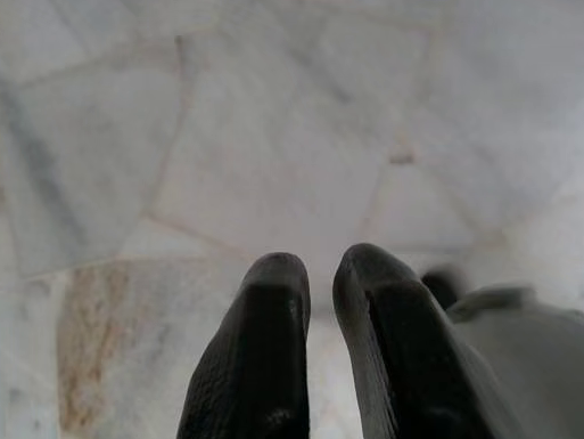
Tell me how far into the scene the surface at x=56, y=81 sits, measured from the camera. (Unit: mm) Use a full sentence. The estimated depth of the surface at x=56, y=81 from the camera is 821 millimeters.
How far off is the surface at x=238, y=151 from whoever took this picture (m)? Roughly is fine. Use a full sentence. The range from the camera to the surface at x=238, y=151 is 0.71 meters.
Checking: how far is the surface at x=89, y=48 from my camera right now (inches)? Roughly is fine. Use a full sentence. In camera coordinates, the surface at x=89, y=48 has a depth of 32 inches.
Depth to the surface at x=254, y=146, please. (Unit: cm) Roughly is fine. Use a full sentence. The surface at x=254, y=146 lies at roughly 70 centimeters from the camera.
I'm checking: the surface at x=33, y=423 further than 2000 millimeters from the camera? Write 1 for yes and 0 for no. 0
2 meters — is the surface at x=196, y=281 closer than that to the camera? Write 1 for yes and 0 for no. 1
